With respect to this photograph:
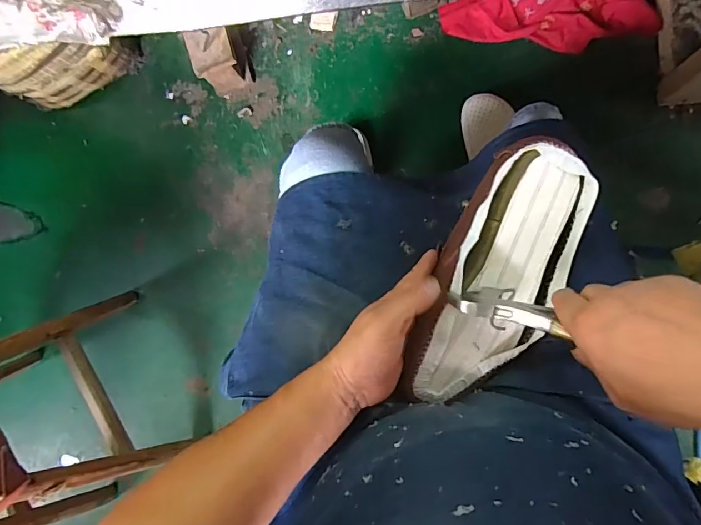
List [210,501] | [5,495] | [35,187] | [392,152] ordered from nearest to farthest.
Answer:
[210,501]
[5,495]
[392,152]
[35,187]

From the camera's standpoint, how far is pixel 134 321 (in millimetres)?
1072

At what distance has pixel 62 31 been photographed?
0.38 meters

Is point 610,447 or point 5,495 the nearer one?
point 610,447

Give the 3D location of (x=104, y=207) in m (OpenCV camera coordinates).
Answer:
(-0.619, -0.139, 1.116)

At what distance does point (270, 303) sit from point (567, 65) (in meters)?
0.88

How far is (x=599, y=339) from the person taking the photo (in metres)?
0.27

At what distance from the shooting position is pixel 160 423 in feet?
3.51

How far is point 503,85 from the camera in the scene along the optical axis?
3.246ft

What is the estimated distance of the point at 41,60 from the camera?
993 millimetres

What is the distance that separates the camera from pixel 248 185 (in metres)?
1.05

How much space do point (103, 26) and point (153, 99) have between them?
819 mm

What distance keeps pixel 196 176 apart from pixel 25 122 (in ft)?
1.66

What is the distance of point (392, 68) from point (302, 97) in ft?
0.72

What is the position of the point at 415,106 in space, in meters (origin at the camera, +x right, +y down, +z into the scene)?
(0.146, -0.352, 1.002)

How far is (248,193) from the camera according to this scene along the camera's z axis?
3.458ft

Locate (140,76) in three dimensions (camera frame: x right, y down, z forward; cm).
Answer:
(-53.5, -47.6, 113.2)

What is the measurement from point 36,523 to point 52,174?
2.620 feet

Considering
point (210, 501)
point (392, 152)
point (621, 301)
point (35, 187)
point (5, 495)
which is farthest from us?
point (35, 187)

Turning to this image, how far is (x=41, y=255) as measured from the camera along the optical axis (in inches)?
44.51

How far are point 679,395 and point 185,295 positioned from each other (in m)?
1.01

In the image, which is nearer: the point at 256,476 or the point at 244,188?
the point at 256,476

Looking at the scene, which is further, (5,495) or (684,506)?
(5,495)
